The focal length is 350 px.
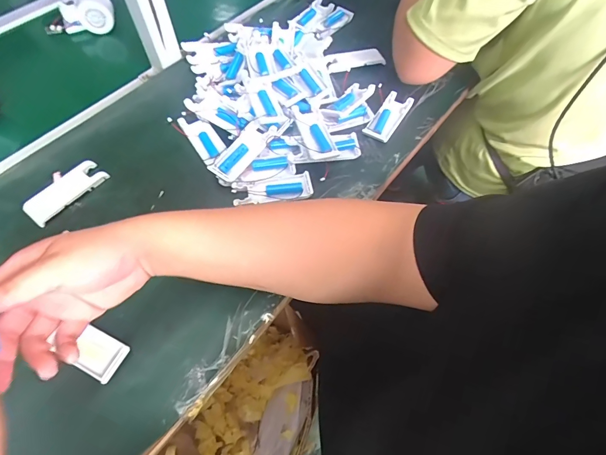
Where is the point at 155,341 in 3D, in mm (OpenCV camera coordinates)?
(-161, 125, 381)

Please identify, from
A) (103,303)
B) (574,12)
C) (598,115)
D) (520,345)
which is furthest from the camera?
(598,115)

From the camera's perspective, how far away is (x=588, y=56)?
443 millimetres

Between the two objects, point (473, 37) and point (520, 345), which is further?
point (473, 37)

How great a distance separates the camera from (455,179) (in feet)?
2.324

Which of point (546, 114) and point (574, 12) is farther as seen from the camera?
point (546, 114)

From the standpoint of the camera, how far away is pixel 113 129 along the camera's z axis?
50.5 cm

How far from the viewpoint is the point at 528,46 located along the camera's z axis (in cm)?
46.6

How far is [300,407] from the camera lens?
0.745 meters

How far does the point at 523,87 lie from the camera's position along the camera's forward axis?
50.8 cm

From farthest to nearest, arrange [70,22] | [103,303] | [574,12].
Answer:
[70,22], [574,12], [103,303]

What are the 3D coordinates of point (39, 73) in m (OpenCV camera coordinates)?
(-0.532, -0.310, 0.703)

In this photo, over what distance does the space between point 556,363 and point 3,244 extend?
0.577 m

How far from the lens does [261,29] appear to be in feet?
2.050

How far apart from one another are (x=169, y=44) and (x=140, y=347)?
0.457 meters

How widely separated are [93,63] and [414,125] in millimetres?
651

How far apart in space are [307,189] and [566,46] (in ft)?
1.225

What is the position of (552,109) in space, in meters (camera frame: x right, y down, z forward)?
(0.365, -0.172, 0.509)

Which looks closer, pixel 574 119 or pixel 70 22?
pixel 574 119

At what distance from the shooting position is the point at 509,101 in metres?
0.538

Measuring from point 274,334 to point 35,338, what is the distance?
59.0 cm

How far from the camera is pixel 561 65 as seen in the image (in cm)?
45.9

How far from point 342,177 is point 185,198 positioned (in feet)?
0.710
